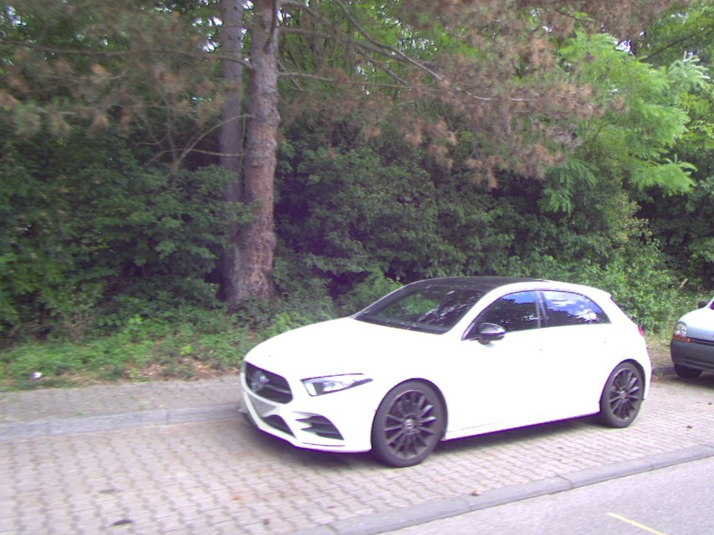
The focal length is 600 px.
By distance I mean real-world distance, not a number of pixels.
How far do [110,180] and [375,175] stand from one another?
14.4 ft

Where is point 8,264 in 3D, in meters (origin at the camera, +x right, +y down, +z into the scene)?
(-4.21, -0.04, 7.21)

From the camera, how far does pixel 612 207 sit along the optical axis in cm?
1202

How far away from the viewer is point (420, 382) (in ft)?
15.9

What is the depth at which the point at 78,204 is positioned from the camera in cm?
765

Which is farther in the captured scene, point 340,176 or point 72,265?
point 340,176

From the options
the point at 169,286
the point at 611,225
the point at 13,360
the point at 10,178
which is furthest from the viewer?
the point at 611,225

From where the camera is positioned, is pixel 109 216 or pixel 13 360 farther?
pixel 109 216

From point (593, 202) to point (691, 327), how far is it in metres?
3.69

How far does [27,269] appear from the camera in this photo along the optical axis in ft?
24.4

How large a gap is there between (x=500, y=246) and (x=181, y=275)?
6826 millimetres

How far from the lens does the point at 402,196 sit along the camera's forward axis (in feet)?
36.7

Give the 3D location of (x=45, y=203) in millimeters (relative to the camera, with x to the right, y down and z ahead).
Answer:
(-3864, -755, 7412)

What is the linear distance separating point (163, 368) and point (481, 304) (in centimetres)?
380

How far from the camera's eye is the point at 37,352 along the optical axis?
6422mm

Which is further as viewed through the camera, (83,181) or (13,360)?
(83,181)

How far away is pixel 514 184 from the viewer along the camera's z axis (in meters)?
14.0

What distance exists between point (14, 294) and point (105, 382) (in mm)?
2112

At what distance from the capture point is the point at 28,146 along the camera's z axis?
309 inches

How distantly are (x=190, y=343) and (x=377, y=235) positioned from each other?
13.0 feet

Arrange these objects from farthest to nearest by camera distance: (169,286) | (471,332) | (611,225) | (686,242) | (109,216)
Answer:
(686,242), (611,225), (169,286), (109,216), (471,332)

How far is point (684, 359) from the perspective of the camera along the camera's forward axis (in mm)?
8864

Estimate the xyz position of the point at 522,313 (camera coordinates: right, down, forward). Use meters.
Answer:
(1.50, 0.40, 5.52)
